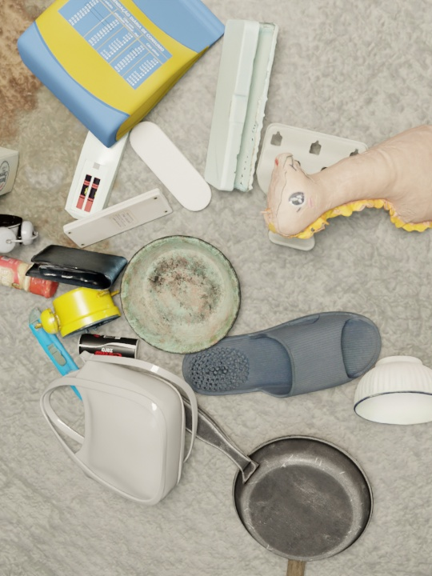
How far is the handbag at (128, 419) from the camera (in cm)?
99.0
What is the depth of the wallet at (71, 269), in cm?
94.9
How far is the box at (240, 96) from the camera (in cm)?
88.4
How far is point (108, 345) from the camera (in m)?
0.983
